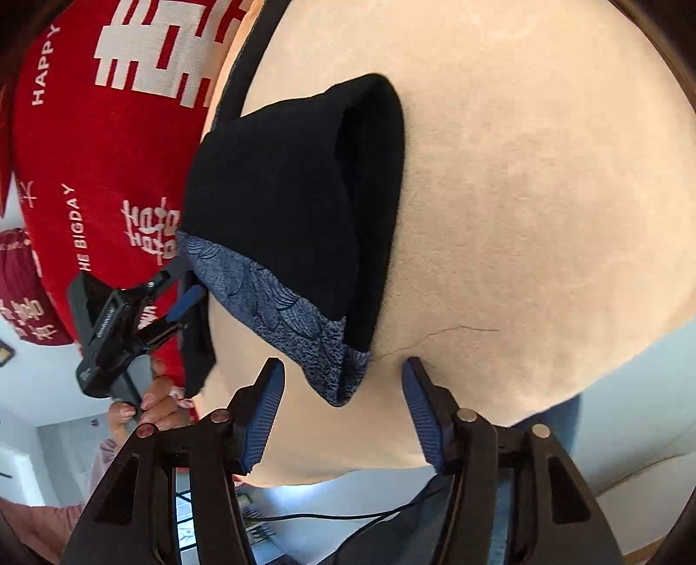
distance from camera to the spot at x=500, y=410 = 102 mm.
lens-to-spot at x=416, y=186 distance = 100 mm.
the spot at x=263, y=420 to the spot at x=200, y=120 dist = 472 mm.
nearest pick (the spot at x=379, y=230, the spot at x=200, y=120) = The spot at x=379, y=230.
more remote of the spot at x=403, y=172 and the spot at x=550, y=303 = The spot at x=403, y=172.
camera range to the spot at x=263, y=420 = 89 mm.
